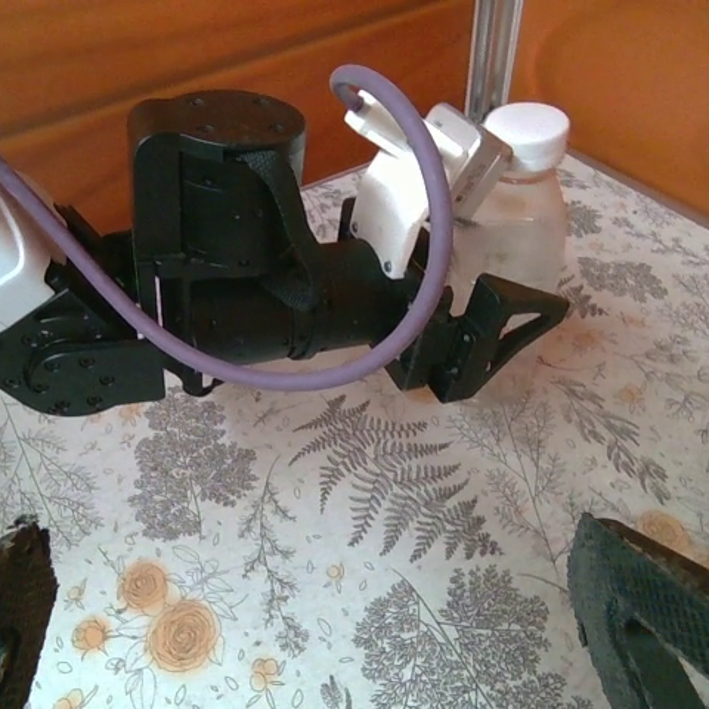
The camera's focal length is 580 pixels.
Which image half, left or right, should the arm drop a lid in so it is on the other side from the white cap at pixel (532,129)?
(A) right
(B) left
(B)
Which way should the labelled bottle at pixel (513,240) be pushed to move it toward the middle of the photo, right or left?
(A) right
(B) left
(B)
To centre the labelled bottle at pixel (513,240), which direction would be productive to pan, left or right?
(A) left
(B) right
(B)
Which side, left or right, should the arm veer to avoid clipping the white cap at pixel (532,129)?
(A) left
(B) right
(A)
